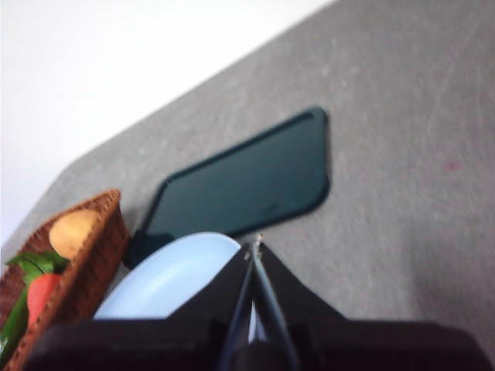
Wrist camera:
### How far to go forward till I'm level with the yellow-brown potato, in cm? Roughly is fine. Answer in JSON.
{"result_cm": 27}

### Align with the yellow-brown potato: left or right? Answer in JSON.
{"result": "left"}

